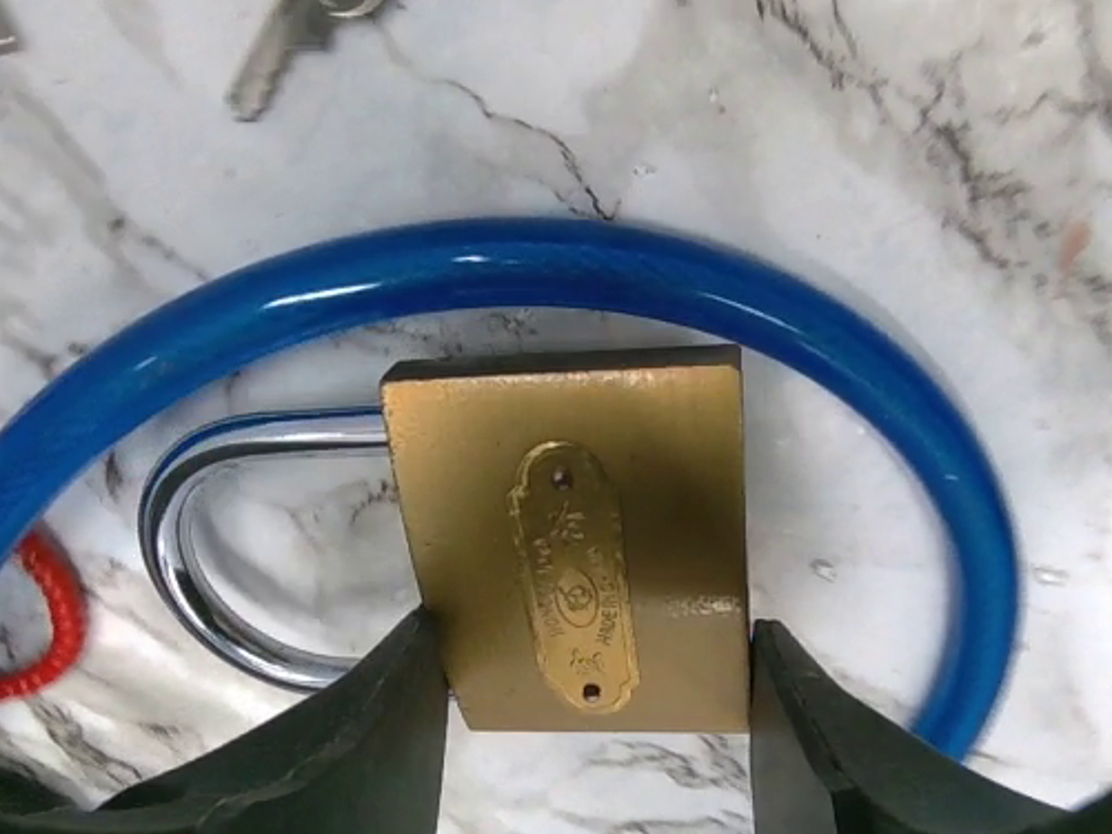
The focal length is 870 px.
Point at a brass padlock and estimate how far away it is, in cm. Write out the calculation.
Location: (573, 482)
Edge pixels: (411, 551), (743, 538)
Size in pixels = √((743 − 411)² + (551 − 538)²) = 332 px
True size ≈ 5.0 cm
Distance from the camera = focal length × true size / size in pixels = 870 × 5.0 / 332 = 13.1 cm
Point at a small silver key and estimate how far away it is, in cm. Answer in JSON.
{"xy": [256, 78], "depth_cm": 11.5}
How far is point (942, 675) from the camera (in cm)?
17.9
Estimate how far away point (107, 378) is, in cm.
12.9
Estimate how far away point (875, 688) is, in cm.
18.3
